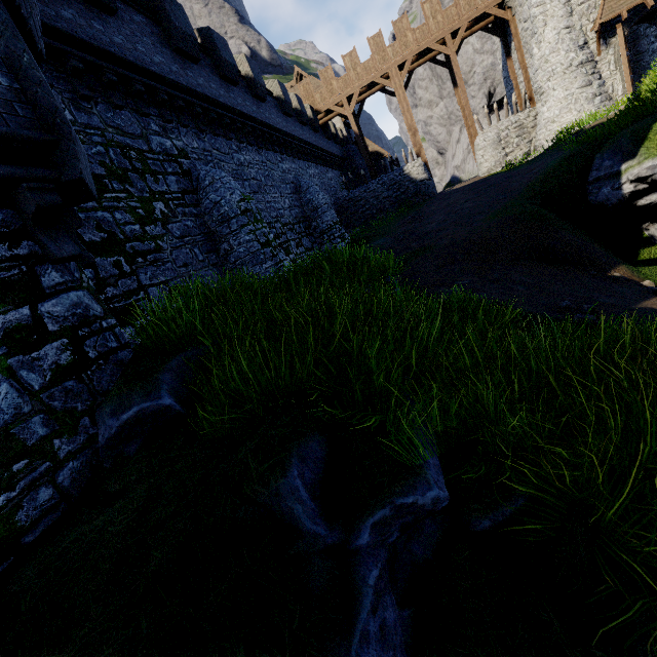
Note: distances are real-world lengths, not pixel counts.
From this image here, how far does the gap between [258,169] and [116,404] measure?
15.6 m

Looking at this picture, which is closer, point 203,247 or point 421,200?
point 203,247

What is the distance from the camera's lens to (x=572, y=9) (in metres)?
18.5

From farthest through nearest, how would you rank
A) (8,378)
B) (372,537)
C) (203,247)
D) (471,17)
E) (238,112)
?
(471,17), (238,112), (203,247), (8,378), (372,537)

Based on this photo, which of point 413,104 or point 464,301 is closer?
point 464,301

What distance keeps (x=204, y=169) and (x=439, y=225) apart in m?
10.1

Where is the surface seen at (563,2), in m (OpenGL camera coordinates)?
(13.20, 18.34, -18.48)

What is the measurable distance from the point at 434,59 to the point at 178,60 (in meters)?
22.3

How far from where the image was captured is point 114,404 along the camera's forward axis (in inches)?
140

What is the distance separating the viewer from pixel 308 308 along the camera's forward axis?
432 centimetres

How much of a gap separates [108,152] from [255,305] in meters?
7.45

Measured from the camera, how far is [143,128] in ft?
32.9

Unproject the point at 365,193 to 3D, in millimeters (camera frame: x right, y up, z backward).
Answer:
(3094, 11147, -27125)

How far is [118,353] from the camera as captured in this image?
4434 mm

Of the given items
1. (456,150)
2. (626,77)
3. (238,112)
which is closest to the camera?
(238,112)

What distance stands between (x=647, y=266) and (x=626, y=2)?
58.4ft

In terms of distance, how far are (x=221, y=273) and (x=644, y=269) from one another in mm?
13702

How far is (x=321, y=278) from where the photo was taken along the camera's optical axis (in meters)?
6.76

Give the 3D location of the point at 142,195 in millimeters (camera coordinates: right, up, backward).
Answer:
(-5229, 3731, -9219)

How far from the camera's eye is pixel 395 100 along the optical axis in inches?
3140

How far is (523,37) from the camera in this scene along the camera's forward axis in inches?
843

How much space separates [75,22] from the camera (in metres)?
8.28

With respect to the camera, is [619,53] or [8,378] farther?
[619,53]
